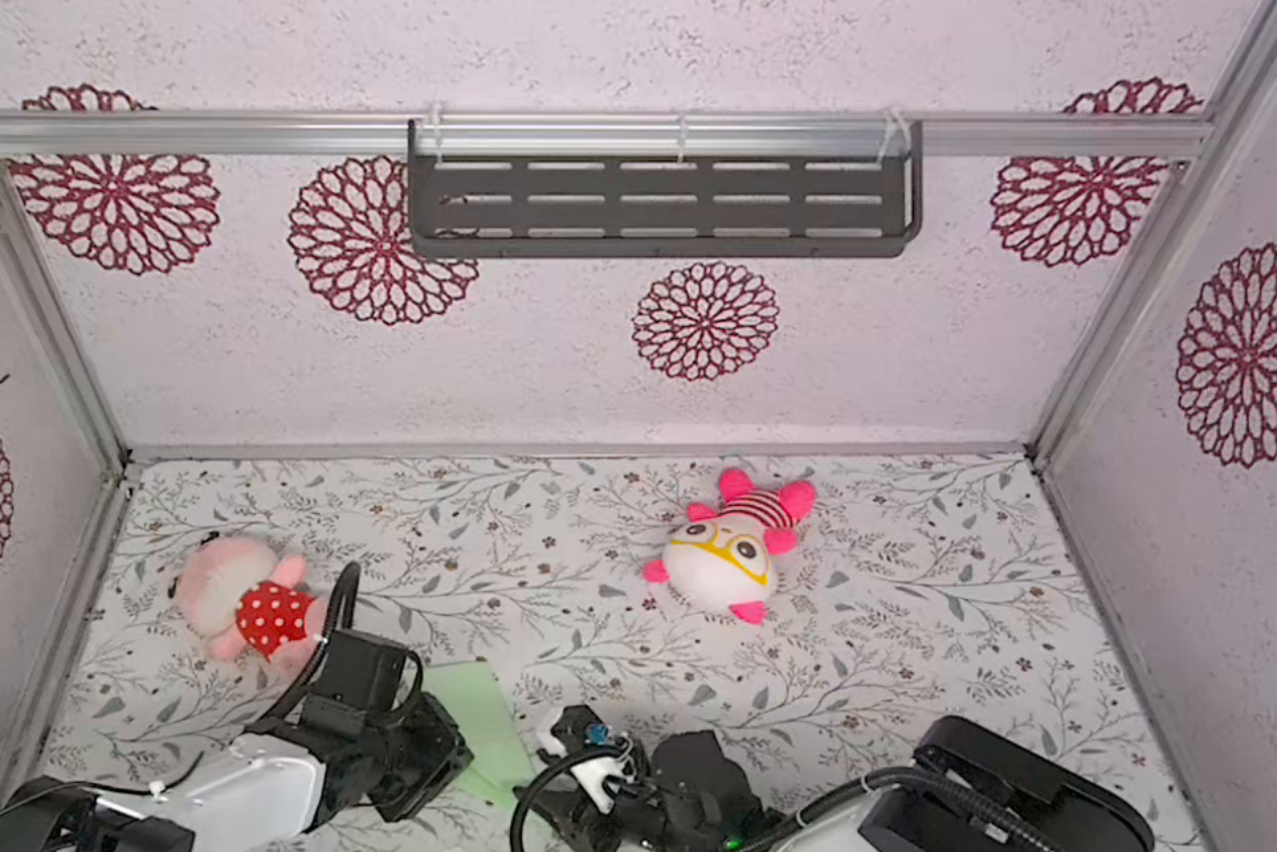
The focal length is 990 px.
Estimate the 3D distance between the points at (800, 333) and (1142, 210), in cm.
36.4
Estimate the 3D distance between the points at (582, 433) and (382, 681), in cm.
59.2
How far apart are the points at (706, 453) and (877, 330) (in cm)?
25.0
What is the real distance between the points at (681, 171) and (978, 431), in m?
0.565
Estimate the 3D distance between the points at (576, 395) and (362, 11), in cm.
50.2
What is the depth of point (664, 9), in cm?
87.6
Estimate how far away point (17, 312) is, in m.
1.073
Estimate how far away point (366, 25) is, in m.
0.888
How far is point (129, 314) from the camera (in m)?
1.126
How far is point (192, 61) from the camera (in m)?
0.907
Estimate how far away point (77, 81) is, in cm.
92.3
